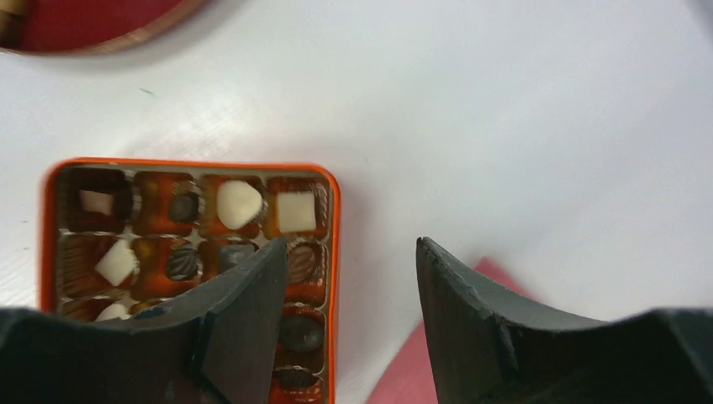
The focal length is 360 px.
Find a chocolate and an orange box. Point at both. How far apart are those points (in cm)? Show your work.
Chocolate: at (300, 338), depth ≈ 24.1 cm
Orange box: at (80, 233), depth ≈ 23.4 cm
Difference in the image plane ≈ 15.9 cm
Depth difference = 24.1 - 23.4 = 0.7 cm
Total distance = √(difference in the image plane² + depth difference²) = √(15.9² + 0.7²) = 15.9 cm
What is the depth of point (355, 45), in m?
0.28
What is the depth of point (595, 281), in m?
0.29
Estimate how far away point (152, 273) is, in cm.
24.7
